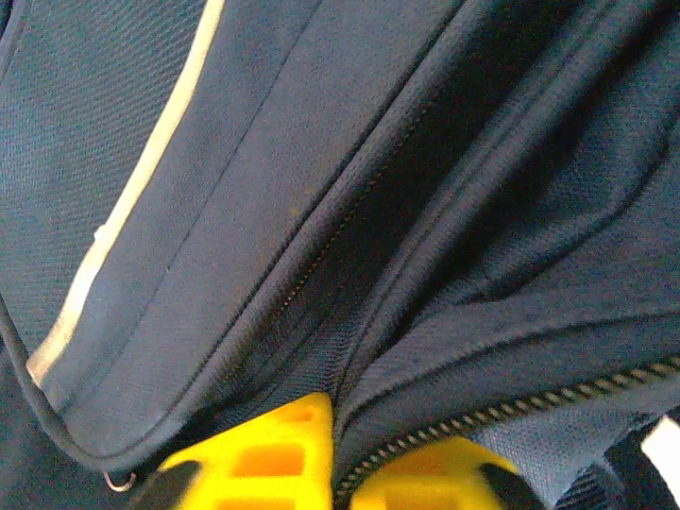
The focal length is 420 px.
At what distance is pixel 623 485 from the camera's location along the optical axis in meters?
0.089

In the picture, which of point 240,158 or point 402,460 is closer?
point 402,460

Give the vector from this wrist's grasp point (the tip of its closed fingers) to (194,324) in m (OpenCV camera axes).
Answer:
(-0.037, -0.020, 0.010)

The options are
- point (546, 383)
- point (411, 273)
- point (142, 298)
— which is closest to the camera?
point (546, 383)

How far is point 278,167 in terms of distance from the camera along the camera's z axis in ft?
0.296

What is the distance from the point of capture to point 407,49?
2.88 inches

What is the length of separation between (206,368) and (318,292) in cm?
3.4

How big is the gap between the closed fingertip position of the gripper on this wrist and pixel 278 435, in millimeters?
24

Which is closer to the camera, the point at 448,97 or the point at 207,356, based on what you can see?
the point at 448,97

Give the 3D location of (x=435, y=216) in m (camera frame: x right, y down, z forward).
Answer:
(0.018, -0.008, 0.081)

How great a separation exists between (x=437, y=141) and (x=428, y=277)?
0.084 ft

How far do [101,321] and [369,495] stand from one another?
10.3 cm

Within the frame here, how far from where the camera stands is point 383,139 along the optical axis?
0.077m

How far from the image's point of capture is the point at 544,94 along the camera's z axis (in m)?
0.072

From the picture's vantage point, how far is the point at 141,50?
0.381 feet

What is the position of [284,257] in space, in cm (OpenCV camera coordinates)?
(-1.2, 0.0, 9.0)

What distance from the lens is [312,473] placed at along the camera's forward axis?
61 millimetres

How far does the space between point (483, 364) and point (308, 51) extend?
0.229 feet

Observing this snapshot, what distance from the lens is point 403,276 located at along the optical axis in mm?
83

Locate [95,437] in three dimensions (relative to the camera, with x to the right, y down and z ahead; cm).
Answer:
(-7.2, 5.3, 12.3)

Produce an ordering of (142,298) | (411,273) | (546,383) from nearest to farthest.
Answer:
1. (546,383)
2. (411,273)
3. (142,298)

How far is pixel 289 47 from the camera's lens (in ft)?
0.294

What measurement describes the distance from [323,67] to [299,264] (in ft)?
0.133

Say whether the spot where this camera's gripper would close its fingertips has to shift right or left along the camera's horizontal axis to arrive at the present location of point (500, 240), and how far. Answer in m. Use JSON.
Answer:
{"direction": "right", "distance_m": 0.029}

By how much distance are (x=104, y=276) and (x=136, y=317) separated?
19 mm

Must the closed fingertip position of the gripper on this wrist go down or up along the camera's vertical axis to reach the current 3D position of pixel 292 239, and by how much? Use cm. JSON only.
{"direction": "up", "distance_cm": 4.0}

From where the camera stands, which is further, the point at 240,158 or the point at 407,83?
the point at 240,158
